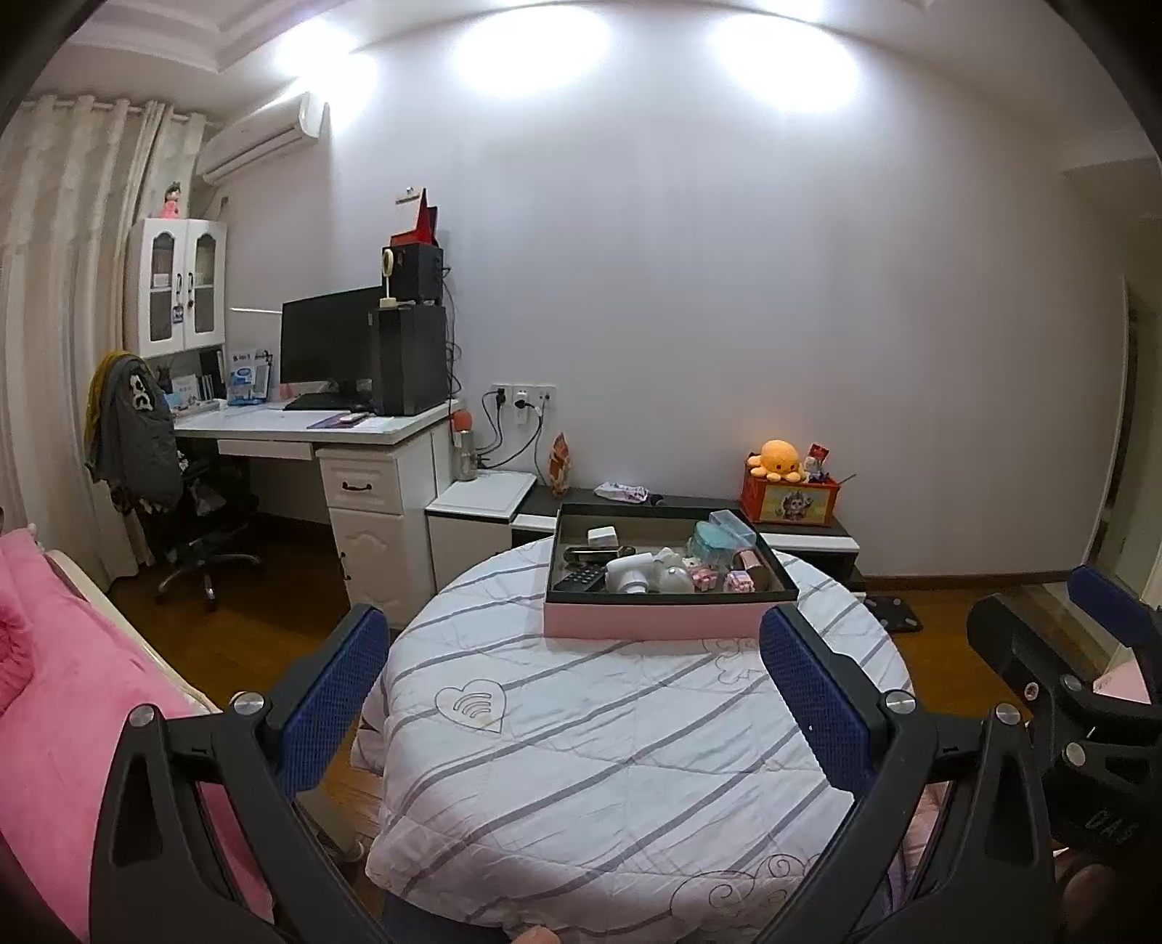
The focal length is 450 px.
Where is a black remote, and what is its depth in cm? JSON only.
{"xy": [587, 578], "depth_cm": 53.3}
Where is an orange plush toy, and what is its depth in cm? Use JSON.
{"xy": [776, 463], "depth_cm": 141.4}
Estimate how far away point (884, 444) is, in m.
1.506
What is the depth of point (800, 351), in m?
1.465
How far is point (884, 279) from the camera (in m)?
1.305
